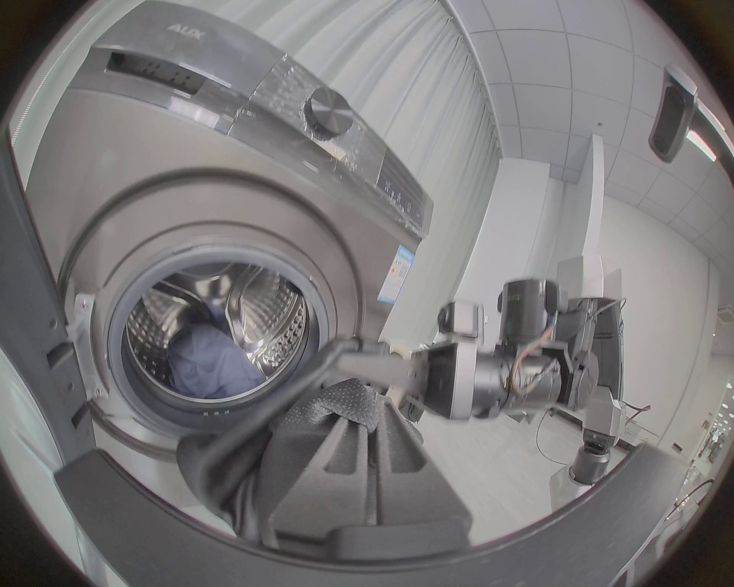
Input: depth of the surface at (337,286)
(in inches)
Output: 12.2 in
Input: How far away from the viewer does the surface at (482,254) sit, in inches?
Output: 91.2 in
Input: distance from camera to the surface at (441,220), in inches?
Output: 62.1 in
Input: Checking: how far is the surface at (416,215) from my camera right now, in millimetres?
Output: 353 mm
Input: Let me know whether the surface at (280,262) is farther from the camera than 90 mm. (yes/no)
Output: yes
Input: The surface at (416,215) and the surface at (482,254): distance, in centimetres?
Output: 243.4 cm
